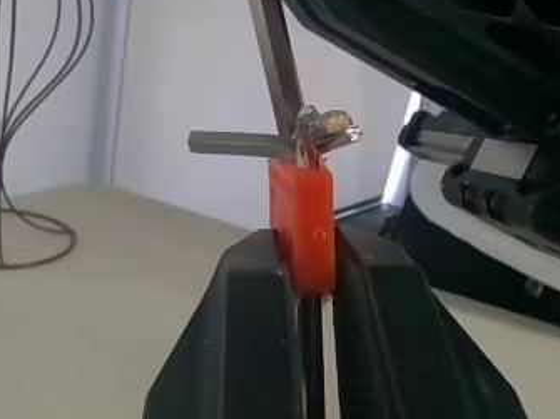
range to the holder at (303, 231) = 8.9 cm
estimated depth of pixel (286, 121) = 9.4 cm
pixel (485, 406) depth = 6.6 cm
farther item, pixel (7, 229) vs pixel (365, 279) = pixel (7, 229)
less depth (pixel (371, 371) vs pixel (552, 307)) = pixel (371, 371)
